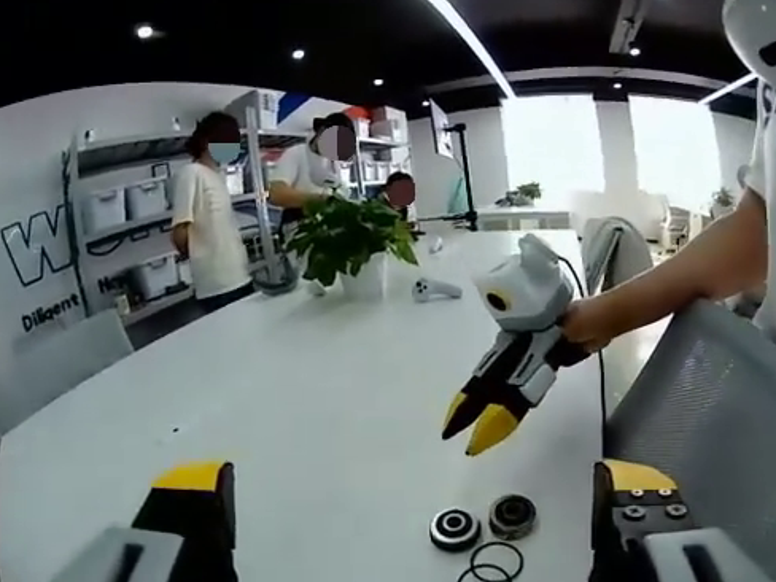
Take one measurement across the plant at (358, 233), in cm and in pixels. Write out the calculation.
Real size ≈ 33.0 cm
Edge pixels: (291, 250), (405, 222)
Size in pixels = √((405 − 291)² + (250 − 222)²) = 117 px
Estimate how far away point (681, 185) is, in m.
4.029
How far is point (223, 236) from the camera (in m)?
1.318
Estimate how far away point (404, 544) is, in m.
0.247
